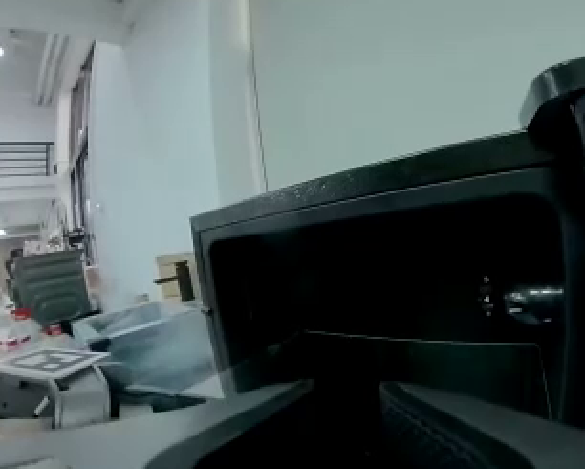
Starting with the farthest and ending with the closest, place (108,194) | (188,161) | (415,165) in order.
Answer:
(108,194) → (188,161) → (415,165)

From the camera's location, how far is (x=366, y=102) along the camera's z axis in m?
0.832

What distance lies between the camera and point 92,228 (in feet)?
8.668

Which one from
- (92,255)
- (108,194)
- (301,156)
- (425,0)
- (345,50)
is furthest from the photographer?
(92,255)

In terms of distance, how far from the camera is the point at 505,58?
536 millimetres

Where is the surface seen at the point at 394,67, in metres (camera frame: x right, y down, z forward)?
(0.283, -0.496, 0.750)

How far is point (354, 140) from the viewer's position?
876mm

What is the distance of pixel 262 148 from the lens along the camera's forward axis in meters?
1.182

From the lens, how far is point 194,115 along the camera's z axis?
1.183 metres

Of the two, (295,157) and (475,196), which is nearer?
(475,196)

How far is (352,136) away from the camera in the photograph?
0.878m

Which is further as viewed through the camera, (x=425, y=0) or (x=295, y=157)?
(x=295, y=157)

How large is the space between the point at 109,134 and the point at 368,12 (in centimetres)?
207.5

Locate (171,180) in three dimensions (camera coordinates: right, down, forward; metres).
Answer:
(-0.581, -0.254, 1.365)

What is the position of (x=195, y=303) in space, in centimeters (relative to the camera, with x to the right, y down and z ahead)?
(-38.0, 26.3, 111.0)

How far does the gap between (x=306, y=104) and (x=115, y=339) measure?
96.8cm

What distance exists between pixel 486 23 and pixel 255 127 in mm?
920

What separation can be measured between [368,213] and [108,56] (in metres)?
3.038

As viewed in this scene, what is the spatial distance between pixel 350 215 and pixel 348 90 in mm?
833

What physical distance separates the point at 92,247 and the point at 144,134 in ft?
5.720

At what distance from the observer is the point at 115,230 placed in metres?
2.088

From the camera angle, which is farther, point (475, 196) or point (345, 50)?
point (345, 50)

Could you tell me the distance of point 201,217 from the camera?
322mm
